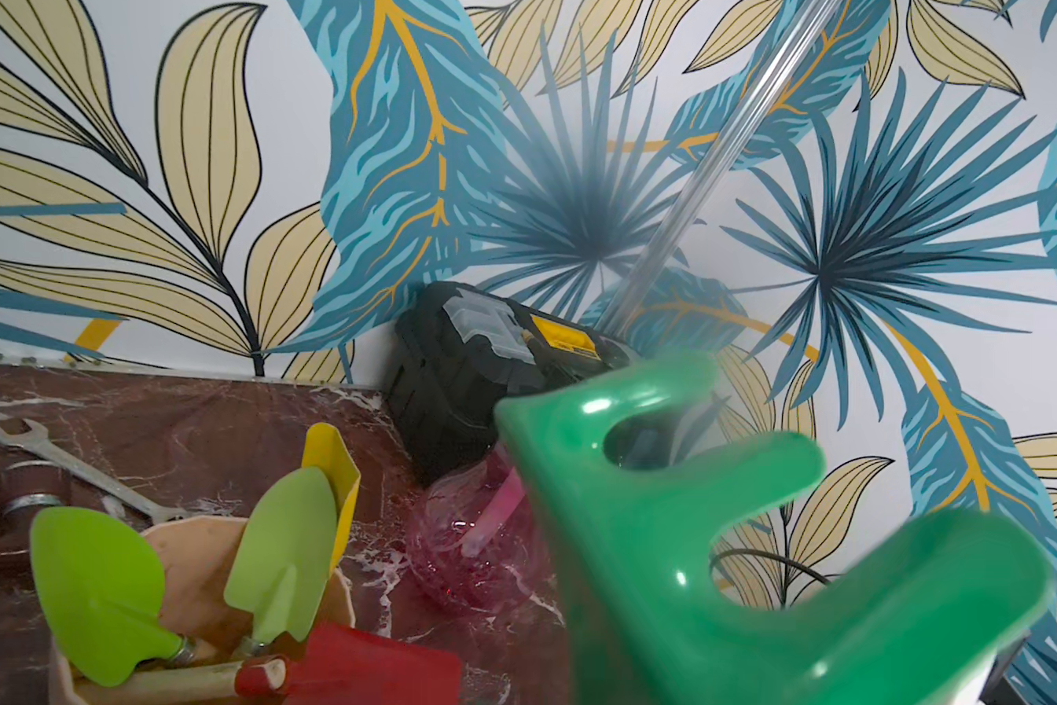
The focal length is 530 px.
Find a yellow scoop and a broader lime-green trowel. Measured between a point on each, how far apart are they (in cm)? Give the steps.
Yellow scoop: pixel (331, 465), depth ≈ 33.1 cm
Broader lime-green trowel: pixel (98, 595), depth ≈ 27.3 cm
Difference across the image ≈ 10.8 cm
Depth difference = 33.1 - 27.3 = 5.8 cm
Straight-line distance = sqrt(difference across the image^2 + depth difference^2) = sqrt(10.8^2 + 5.8^2) = 12.3 cm
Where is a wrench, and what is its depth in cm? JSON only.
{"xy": [82, 472], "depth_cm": 41.8}
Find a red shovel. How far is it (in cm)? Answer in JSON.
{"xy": [368, 698], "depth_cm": 29.6}
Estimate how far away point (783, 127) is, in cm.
81.8
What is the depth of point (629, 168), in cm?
79.6
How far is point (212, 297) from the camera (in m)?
0.555
